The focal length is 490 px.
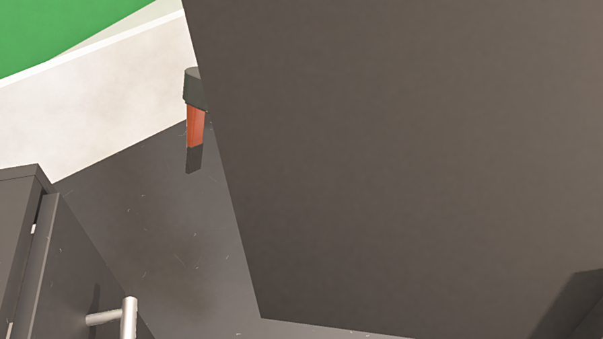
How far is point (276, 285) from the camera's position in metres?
0.44

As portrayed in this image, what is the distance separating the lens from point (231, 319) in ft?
2.04

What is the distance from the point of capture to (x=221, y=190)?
2.530 feet

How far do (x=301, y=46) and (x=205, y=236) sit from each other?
0.51m

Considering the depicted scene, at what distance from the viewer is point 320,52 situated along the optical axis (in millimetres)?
250

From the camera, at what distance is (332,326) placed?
0.49 meters

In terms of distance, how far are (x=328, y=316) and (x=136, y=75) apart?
59.4cm

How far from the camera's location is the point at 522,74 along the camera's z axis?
0.789 feet

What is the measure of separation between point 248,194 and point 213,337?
0.33 m

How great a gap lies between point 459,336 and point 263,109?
308 mm

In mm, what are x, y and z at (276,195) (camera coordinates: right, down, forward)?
(-17, 18, 344)

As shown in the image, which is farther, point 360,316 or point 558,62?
point 360,316

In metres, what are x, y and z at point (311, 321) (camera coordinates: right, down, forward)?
(0.010, 0.152, 0.486)

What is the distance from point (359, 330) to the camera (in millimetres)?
483

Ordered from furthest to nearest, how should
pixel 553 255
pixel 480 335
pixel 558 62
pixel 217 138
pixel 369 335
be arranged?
1. pixel 369 335
2. pixel 480 335
3. pixel 553 255
4. pixel 217 138
5. pixel 558 62

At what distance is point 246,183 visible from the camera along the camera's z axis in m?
0.34

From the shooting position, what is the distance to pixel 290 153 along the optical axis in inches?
12.17

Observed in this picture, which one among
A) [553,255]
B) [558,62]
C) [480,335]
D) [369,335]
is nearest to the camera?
[558,62]

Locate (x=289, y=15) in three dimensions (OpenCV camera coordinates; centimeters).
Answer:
(-0.6, -7.5, 23.7)

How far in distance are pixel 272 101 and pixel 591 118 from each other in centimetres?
17.0

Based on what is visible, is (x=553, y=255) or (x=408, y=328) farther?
(x=408, y=328)

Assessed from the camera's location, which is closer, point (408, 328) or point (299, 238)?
point (299, 238)
